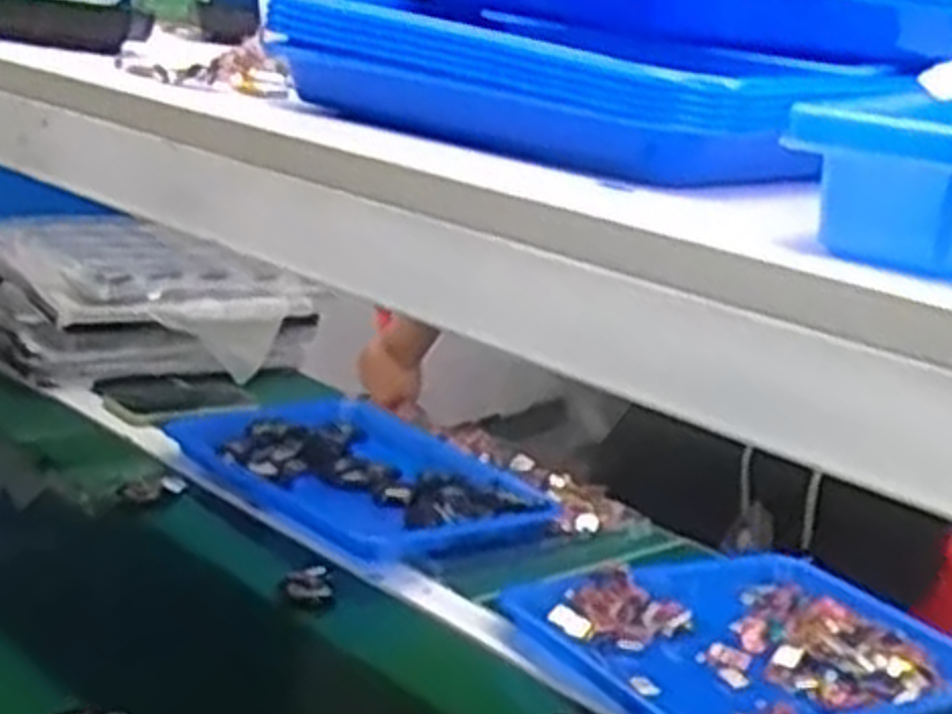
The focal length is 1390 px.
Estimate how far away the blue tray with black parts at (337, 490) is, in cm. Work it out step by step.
Endpoints: (166, 425), (556, 520)
Real size ≈ 38.4 cm
Size in pixels = √((556 - 166)² + (520 - 425)²) = 401 px
Depth = focal length · real size / size in pixels = 1390 · 38.4 / 401 = 133.1 cm
